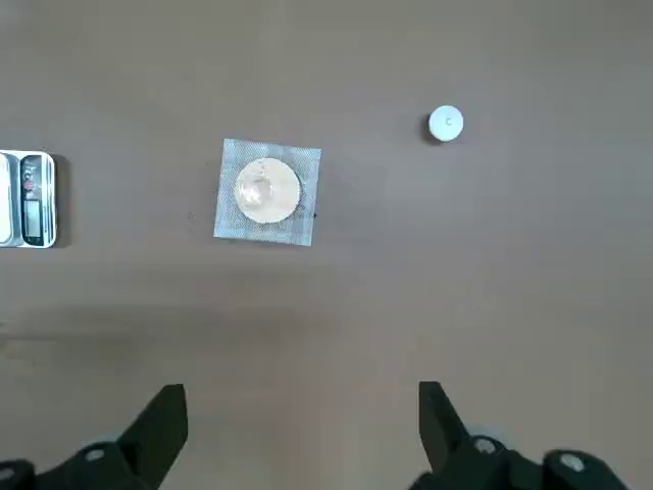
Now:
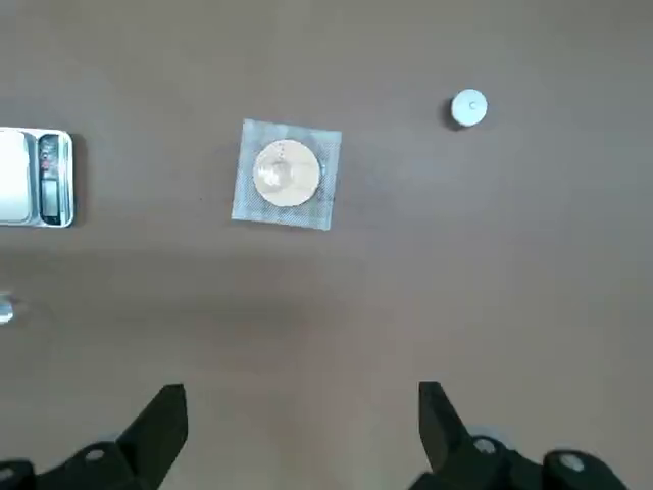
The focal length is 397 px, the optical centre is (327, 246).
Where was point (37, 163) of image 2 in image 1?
[19, 184]
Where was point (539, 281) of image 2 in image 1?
[519, 290]
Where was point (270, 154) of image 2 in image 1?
[251, 173]
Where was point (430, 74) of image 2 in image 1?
[407, 91]
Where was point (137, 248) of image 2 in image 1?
[121, 267]
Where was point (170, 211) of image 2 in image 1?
[154, 229]
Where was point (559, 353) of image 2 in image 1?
[542, 361]
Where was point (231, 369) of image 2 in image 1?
[217, 385]
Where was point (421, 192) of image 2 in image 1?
[402, 205]
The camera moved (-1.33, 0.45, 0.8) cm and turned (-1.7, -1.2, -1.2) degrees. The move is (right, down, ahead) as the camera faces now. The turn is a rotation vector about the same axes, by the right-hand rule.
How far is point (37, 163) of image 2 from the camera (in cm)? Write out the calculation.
Match in image 1: (19, 184)
Lens distortion: small
Corrected for the turn = (19, 184) rotated by (1.7, 1.2, 1.2) degrees = (32, 167)
Shift in x = 32 − 37 = -5 px, too small to triangulate
Estimated depth ≈ 60.2 cm
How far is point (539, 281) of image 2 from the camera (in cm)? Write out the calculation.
Match in image 1: (519, 290)
Lens distortion: small
Corrected for the turn = (519, 290) rotated by (1.7, 1.2, 1.2) degrees = (528, 283)
Shift in x = 528 − 539 = -11 px
Pixels from centre = 528 − 327 = 201 px
Depth = (focal length × move right − pixels from centre × move ahead) / shift = (397 × (-1.33) − 201 × 0.8) / (-11) = (-528.01 − 160.8) / (-11) = -688.81 / (-11) = 62.6 cm
